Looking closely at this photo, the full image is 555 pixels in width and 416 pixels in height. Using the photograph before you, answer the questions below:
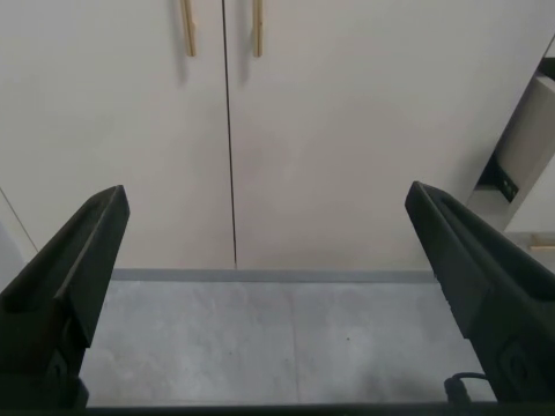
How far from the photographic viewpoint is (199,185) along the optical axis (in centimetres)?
59.7

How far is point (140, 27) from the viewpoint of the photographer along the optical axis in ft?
1.416

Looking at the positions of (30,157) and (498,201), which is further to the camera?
(498,201)

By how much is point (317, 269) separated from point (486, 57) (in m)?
0.452

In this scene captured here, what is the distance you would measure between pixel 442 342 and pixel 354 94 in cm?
54.9

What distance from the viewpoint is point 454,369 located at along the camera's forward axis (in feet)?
2.442

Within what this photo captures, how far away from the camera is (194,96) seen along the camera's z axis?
1.630ft

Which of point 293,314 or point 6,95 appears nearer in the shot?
point 6,95

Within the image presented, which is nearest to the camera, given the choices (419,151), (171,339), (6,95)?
(6,95)

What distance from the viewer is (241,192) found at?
2.019ft

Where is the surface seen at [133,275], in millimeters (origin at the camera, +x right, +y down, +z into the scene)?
(-327, 153, 813)

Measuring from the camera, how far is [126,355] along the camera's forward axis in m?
0.707

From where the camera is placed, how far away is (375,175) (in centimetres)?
61.2

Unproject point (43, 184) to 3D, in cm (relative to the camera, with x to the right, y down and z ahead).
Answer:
(-38.2, -3.9, 57.1)

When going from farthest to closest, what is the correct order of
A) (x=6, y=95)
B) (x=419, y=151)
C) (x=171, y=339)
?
(x=171, y=339)
(x=419, y=151)
(x=6, y=95)

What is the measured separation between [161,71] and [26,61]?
0.565ft

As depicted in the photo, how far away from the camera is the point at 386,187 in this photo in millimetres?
632

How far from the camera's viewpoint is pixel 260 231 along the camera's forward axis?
2.228 feet

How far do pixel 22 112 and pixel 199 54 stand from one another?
0.874ft

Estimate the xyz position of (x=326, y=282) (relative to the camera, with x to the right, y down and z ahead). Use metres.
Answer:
(0.107, 0.170, 0.861)

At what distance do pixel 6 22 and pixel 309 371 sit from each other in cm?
72.4

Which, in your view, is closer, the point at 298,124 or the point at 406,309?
the point at 298,124

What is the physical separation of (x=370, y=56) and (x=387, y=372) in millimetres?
569
